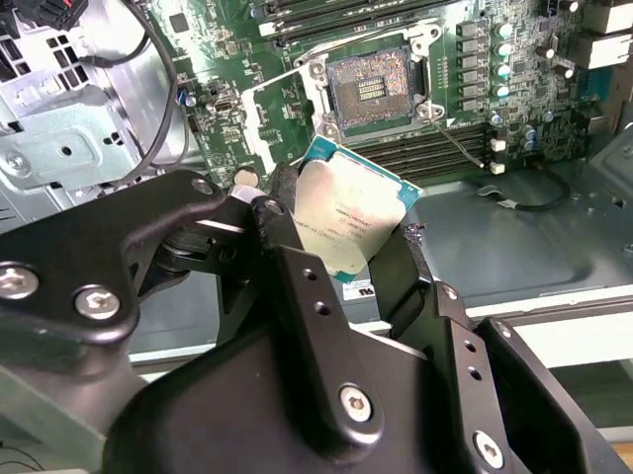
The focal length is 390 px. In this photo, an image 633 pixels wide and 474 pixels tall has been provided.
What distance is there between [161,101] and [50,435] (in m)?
0.30

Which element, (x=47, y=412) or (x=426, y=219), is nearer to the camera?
(x=47, y=412)

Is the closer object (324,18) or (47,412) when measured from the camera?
(47,412)

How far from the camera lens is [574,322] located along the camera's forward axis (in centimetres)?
21.2

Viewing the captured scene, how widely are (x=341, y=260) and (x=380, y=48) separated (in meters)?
0.18

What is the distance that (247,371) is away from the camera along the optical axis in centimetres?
6.6

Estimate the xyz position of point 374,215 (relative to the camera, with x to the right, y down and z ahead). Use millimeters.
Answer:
(22, -7, 149)

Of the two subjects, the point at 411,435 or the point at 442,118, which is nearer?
the point at 411,435

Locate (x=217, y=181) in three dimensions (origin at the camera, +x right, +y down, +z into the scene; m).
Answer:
(-0.084, -0.046, 0.336)

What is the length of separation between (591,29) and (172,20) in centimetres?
27.5

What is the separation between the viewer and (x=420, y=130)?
305 mm

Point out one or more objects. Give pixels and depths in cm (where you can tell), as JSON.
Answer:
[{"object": "cpu", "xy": [341, 212], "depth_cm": 14.7}, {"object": "thin wire lever", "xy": [472, 158]}]

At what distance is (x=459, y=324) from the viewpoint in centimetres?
10.4

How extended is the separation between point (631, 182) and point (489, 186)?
0.313ft

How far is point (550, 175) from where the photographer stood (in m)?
0.30

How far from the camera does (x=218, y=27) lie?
26.6 centimetres

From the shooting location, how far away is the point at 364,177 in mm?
140

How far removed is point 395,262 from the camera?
143mm
